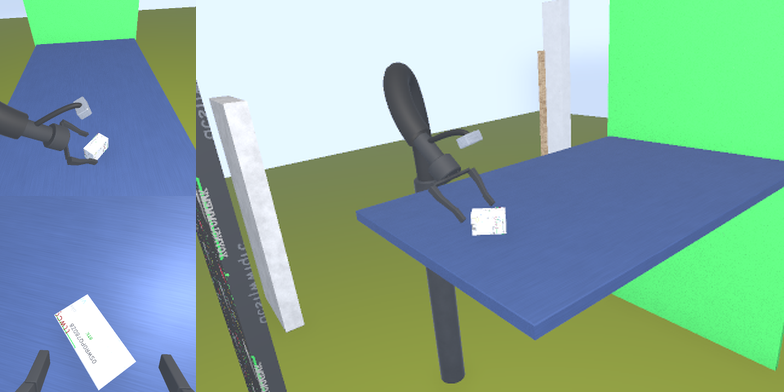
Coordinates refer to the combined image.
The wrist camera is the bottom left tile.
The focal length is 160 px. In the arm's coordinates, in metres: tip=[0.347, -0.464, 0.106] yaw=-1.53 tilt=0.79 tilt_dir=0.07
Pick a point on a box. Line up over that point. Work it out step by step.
Box: pixel (94, 341)
Where the gripper would land if lowered vertically: (102, 360)
Offset right in the picture: about -0.008 m
Offset up in the picture: about 0.014 m
Picture right, in the arm's axes = (cos(yaw), sin(yaw)) = (cos(-1.53), sin(-1.53)) = (0.041, -0.999)
Picture up, in the arm's axes = (-sin(yaw), cos(yaw)) = (0.999, 0.041)
Move = offset right * picture right + offset up * picture up = -0.008 * (0.041, -0.999) + 0.014 * (0.999, 0.041) = (0.014, 0.009) m
Target = tip + move = (0.347, -0.464) + (0.014, 0.009) = (0.361, -0.455) m
Distance to move = sqrt(0.014^2 + 0.009^2) = 0.017 m
Lined up already (within 0.02 m)? 0.017 < 0.02, so yes
